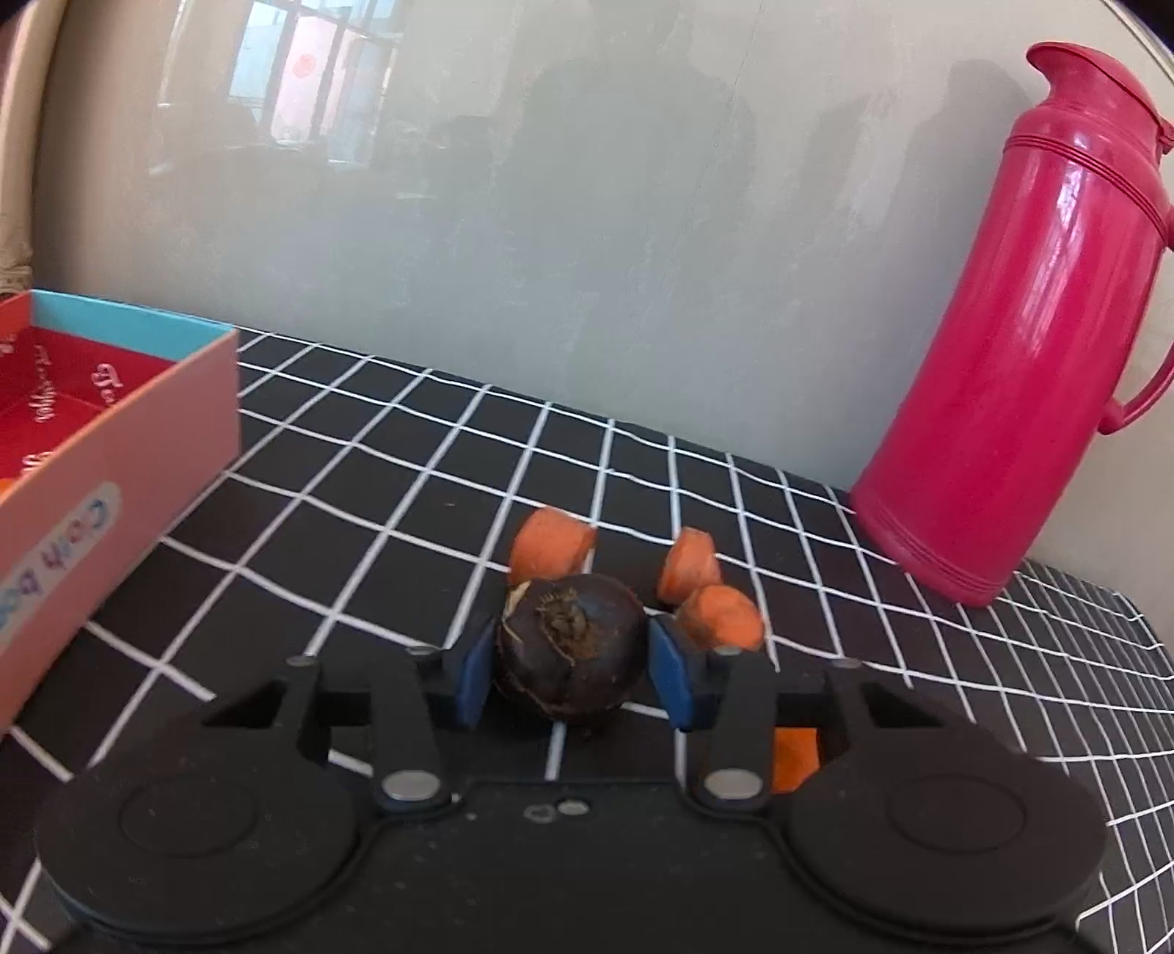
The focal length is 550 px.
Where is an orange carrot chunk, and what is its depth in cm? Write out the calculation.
Position in the image: (690, 564)
Edge pixels: (665, 561), (721, 580)
Apparent span = √((721 − 665)² + (580 − 561)²) = 59 px
Real span ≈ 2.1 cm
Depth = focal length × real span ÷ apparent span = 550 × 2.1 ÷ 59 = 19.6 cm
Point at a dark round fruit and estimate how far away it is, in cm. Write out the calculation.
Position in the image: (572, 637)
Edge pixels: (571, 576), (571, 721)
Apparent span = 721 − 576 = 145 px
Real span ≈ 3.5 cm
Depth = focal length × real span ÷ apparent span = 550 × 3.5 ÷ 145 = 13.3 cm
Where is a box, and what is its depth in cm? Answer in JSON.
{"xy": [119, 419], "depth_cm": 11.8}
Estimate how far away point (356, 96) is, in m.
0.266
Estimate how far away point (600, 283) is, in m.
0.326
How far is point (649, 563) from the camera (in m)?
0.227
